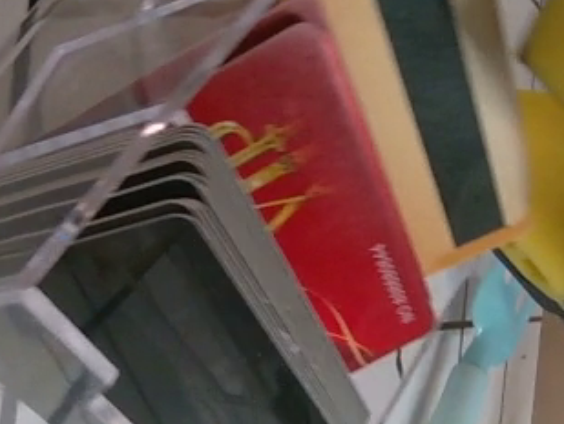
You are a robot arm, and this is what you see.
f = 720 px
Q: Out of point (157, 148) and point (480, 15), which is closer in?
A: point (157, 148)
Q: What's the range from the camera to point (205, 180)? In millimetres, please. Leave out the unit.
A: 100
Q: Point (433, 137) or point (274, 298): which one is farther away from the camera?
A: point (433, 137)
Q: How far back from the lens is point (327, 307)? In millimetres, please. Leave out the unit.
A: 150
